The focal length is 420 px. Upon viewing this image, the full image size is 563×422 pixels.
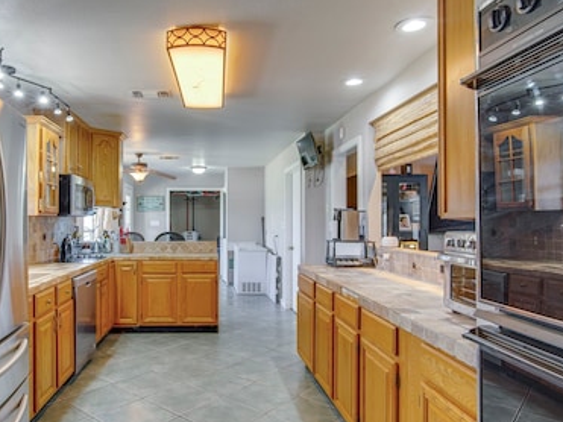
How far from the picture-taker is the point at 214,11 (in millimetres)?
2207

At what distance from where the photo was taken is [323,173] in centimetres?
515

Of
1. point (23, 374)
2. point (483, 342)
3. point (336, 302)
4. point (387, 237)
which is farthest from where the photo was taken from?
point (387, 237)

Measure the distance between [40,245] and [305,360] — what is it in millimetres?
2612

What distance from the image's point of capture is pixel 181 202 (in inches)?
473

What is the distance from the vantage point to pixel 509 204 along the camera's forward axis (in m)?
1.13

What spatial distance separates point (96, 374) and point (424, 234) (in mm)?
2714

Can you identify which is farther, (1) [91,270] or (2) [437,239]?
(1) [91,270]

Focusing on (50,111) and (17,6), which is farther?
(50,111)

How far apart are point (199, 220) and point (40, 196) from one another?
915 cm

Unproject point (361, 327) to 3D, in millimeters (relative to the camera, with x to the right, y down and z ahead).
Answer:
(395, 602, 2266)

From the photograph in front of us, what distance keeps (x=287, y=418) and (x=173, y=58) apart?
7.62 feet

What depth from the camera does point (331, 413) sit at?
280 cm

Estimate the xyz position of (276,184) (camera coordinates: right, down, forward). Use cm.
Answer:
(-13, -43, 707)

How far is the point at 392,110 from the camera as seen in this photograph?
3412 mm

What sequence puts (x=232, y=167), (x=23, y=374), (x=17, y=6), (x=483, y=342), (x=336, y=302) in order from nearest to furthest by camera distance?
(x=483, y=342)
(x=23, y=374)
(x=17, y=6)
(x=336, y=302)
(x=232, y=167)

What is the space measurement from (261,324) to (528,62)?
466 centimetres

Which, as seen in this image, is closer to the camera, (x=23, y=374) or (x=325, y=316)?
(x=23, y=374)

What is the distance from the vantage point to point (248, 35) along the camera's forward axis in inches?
98.9

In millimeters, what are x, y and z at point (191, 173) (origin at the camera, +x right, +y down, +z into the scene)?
(-2130, -858, 9672)

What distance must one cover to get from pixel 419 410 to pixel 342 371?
93 cm

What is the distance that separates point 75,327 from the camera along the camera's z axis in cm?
307

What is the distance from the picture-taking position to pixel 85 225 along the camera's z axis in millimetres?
4834
